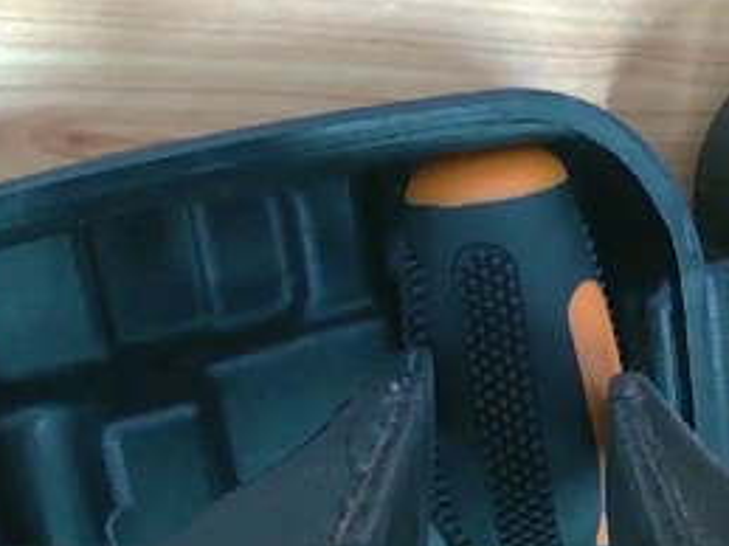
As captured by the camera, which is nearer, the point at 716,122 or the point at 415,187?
the point at 415,187

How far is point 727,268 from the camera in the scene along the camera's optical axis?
15.9cm

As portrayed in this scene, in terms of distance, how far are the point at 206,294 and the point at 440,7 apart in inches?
2.15

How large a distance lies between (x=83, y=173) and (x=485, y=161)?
0.168ft

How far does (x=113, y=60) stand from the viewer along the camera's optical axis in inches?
6.14

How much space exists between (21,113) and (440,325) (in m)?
0.063

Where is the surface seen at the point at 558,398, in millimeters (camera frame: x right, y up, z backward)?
(27, -17, -149)

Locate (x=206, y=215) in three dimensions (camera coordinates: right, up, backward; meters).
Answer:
(-0.021, 0.008, -0.158)

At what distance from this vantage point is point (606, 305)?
6.04 inches

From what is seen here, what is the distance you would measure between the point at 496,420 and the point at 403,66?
5.5 centimetres

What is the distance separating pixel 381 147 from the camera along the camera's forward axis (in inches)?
5.72

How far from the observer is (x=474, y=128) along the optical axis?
14.4 centimetres

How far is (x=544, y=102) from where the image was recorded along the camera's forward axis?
0.144 meters

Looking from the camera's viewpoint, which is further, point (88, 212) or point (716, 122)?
point (716, 122)

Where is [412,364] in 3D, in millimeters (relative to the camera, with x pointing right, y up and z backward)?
(6, -12, -142)

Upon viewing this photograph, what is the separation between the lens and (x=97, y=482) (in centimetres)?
15.7

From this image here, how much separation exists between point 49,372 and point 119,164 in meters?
0.034

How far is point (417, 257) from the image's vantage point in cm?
15.1

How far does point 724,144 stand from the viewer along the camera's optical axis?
170mm

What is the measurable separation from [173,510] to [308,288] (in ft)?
0.119
